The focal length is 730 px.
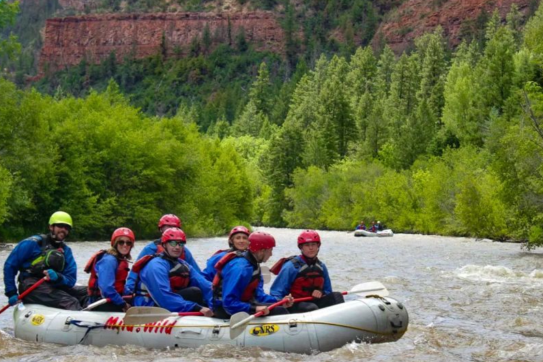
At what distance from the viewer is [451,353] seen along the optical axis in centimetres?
1059

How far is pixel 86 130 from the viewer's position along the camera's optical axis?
41040 mm

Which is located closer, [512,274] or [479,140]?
[512,274]

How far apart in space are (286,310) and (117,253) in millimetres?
2775

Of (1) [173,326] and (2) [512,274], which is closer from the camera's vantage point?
(1) [173,326]

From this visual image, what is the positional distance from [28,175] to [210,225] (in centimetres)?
1633

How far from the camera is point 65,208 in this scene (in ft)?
125

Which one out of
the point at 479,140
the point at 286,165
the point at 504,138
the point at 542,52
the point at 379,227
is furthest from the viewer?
the point at 286,165

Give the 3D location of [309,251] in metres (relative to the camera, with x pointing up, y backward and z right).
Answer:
(-1.03, -10.61, 0.55)

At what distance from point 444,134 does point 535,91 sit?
4554 centimetres

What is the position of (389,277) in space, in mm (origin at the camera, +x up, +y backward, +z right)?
(-2726, -20493, 3311)

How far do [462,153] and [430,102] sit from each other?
21787mm

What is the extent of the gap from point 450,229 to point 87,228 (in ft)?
73.4

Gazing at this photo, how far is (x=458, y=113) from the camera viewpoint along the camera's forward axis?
218 ft

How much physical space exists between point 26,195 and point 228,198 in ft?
75.4

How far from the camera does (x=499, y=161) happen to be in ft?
86.7

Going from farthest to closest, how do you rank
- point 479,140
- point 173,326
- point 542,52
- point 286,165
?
1. point 286,165
2. point 479,140
3. point 542,52
4. point 173,326

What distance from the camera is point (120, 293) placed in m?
11.5

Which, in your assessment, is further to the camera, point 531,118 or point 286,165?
point 286,165

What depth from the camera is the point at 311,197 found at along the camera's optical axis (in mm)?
70236

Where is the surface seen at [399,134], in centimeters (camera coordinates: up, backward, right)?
(460, -7227, 1269)

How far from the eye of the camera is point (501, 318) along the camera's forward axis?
13433mm

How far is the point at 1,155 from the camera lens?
119 feet
